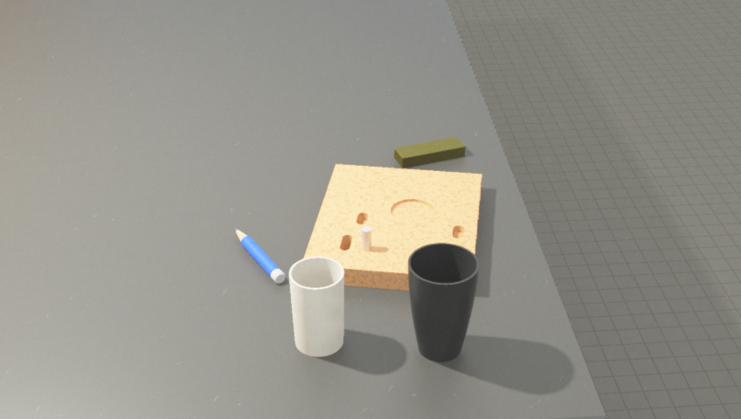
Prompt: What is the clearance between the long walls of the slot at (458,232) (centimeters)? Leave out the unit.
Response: 1.2

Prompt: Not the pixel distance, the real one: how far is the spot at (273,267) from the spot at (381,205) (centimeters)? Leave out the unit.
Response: 15.3

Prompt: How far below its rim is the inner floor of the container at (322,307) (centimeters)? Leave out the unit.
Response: 7.8

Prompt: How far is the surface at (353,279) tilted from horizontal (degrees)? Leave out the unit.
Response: 90

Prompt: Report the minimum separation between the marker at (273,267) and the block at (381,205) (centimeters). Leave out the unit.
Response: 1.7

